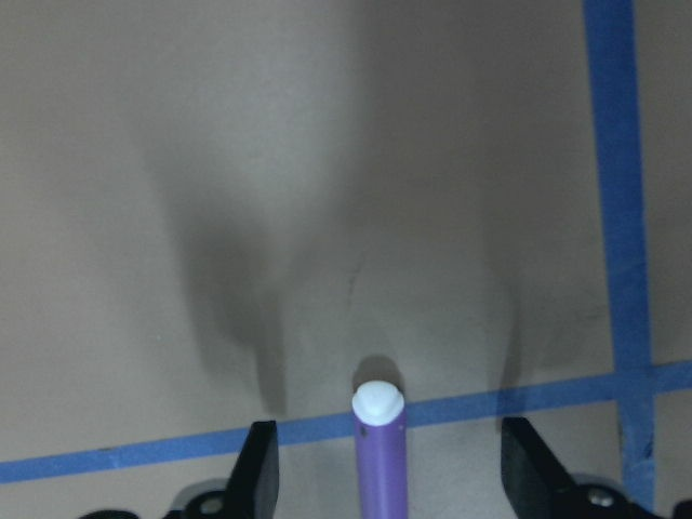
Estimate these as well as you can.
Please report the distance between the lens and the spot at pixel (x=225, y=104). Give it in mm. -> 120 mm
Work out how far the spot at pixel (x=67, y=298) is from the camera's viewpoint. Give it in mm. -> 148 mm
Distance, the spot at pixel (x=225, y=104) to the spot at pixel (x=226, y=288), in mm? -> 51 mm
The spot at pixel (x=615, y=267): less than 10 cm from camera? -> No
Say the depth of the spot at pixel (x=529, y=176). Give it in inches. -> 4.8 in
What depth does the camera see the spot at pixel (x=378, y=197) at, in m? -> 0.127 m
